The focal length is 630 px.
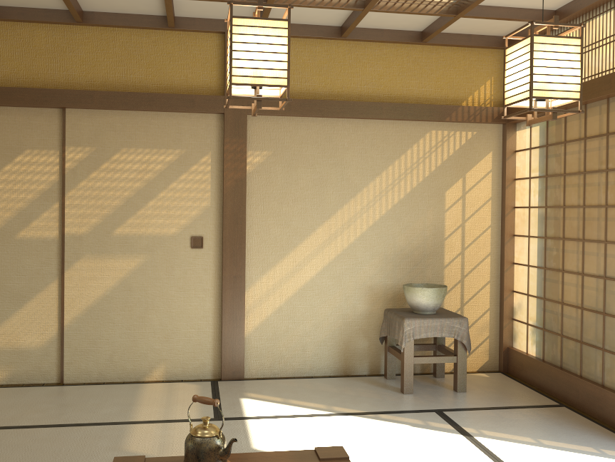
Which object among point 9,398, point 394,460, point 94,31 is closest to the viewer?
point 394,460

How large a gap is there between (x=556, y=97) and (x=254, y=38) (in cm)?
120

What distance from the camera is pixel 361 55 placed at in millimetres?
5469

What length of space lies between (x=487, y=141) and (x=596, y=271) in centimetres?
166

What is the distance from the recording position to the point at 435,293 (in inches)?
198

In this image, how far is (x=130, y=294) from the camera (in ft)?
17.0

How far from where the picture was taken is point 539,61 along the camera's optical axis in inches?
97.1

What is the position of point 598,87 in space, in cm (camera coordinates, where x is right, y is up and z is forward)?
(201, 99, 437)

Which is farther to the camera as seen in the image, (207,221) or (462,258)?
(462,258)

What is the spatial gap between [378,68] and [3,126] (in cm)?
314

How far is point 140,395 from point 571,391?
3.23 meters

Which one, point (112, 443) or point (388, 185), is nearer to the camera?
point (112, 443)

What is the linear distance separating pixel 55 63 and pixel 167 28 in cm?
94

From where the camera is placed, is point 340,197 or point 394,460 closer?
point 394,460

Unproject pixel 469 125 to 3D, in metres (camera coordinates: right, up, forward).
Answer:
(1.45, 0.95, 5.66)

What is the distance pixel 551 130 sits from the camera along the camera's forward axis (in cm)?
511

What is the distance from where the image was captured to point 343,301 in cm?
551

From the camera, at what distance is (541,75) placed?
247 centimetres

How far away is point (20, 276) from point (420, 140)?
3551 mm

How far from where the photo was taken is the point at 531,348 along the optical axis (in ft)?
17.7

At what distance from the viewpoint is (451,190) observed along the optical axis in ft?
18.5

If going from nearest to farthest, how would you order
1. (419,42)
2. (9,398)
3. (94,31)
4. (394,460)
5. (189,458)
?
(189,458) < (394,460) < (9,398) < (94,31) < (419,42)

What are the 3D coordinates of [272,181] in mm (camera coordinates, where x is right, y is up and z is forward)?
(-297, 422, 5366)
